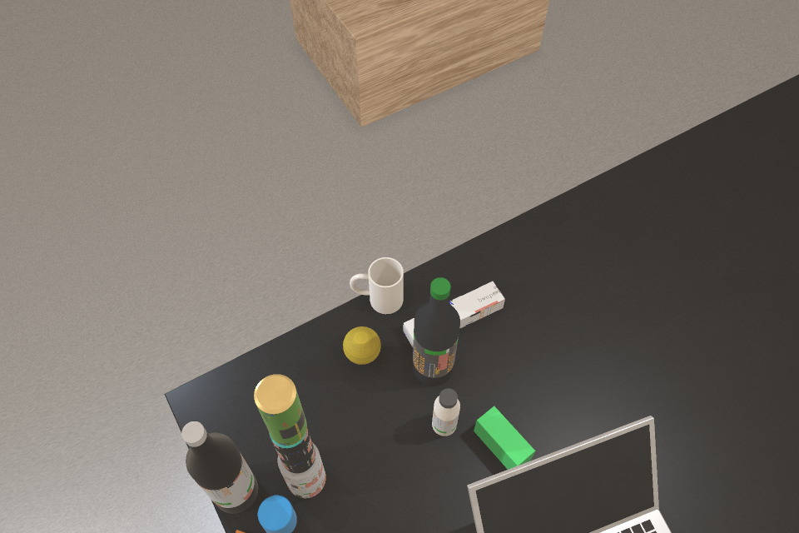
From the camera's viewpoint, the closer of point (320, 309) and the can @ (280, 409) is the can @ (280, 409).
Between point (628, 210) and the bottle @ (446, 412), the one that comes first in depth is the bottle @ (446, 412).
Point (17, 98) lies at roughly 9.2 feet from the camera.
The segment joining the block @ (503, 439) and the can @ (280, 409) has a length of 1.5 feet.
